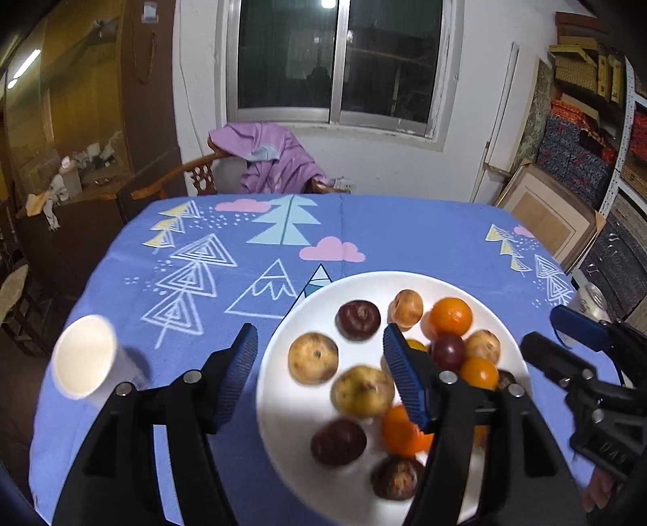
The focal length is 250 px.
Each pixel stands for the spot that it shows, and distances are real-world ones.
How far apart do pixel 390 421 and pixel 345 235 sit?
26.8 cm

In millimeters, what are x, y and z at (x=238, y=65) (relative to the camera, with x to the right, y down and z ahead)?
(-418, -1040, 920)

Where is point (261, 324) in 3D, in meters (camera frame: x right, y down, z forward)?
(-0.061, 0.060, 0.248)

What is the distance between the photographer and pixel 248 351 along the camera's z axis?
0.348 feet

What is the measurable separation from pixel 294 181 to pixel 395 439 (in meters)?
0.809

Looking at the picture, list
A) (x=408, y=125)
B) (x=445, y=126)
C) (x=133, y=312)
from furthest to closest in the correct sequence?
1. (x=408, y=125)
2. (x=445, y=126)
3. (x=133, y=312)

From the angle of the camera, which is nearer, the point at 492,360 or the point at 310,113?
the point at 492,360

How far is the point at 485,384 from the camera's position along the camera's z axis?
0.155 m

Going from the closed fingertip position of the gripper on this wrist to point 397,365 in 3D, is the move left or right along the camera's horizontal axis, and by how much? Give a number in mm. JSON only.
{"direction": "right", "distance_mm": 33}

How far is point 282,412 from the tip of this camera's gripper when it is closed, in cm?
8.9

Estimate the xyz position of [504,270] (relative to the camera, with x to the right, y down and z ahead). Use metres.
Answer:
(0.311, 0.006, 0.334)

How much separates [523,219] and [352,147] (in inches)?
39.63

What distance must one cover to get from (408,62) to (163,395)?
147.7 cm

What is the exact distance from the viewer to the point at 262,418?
0.483 feet

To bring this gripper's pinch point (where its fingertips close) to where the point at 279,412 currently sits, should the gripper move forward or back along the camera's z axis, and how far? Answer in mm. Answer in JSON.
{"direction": "forward", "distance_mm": 33}

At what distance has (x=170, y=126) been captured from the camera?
902mm

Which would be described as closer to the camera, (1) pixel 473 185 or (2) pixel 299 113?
(2) pixel 299 113

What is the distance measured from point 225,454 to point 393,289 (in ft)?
0.757

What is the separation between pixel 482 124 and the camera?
38.17 inches

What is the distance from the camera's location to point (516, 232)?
0.419 m

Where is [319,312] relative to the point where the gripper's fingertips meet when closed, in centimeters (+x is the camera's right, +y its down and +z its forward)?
(0.0, 0.8, 10.3)

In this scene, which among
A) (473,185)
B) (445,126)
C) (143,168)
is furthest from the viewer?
(473,185)

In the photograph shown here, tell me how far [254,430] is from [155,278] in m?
0.233

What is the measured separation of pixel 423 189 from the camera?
127.2 cm

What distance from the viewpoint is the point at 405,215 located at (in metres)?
0.416

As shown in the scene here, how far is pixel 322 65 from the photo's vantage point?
0.940 meters

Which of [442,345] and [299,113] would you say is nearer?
[442,345]
